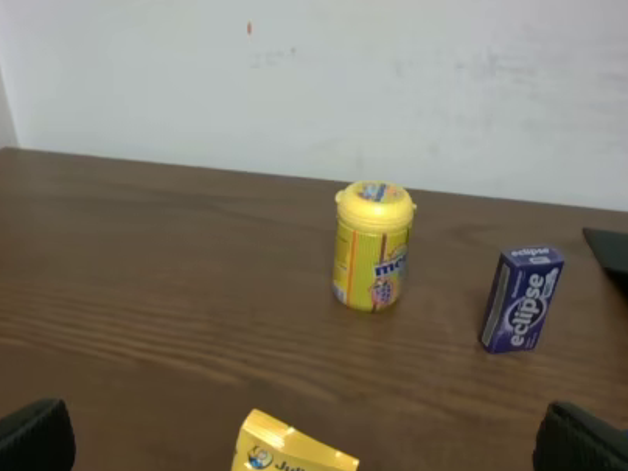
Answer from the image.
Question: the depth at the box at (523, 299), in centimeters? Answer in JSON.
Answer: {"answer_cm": 33.8}

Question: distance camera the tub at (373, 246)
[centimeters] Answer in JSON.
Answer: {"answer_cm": 36.2}

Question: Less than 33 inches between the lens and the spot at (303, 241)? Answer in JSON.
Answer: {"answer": true}

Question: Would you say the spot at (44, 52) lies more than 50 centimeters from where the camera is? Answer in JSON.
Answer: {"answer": true}

